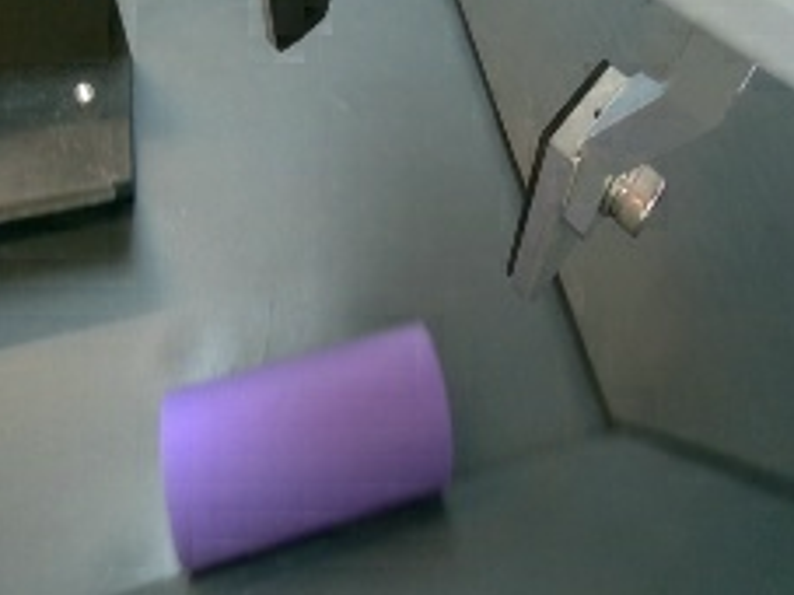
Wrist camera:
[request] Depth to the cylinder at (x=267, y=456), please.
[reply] 185 mm.
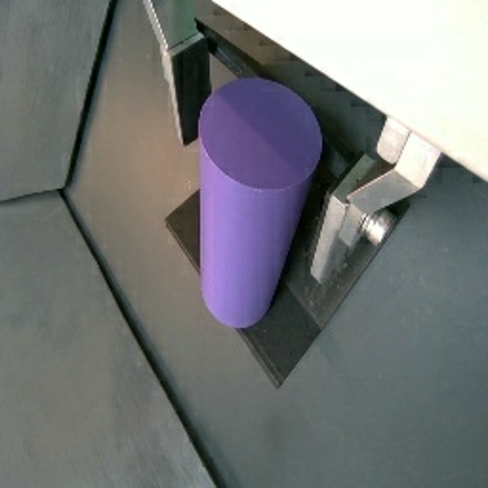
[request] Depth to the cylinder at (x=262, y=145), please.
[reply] 114 mm.
